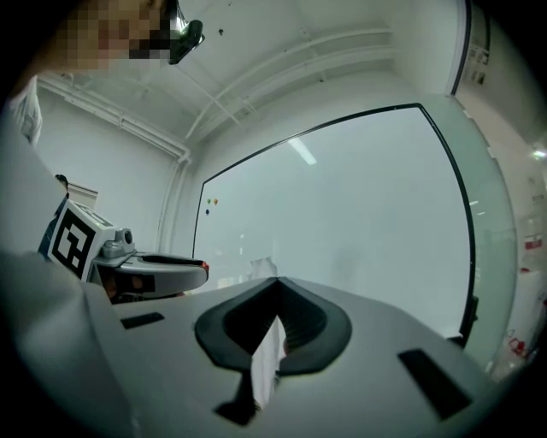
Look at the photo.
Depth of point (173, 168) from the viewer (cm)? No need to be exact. ~185 cm
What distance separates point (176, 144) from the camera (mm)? ~1612 mm
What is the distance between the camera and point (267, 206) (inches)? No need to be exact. ~17 in
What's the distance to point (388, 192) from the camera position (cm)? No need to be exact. ~24 cm
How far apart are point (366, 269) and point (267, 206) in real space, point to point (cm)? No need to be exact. ~34 cm
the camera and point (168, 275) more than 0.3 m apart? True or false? False
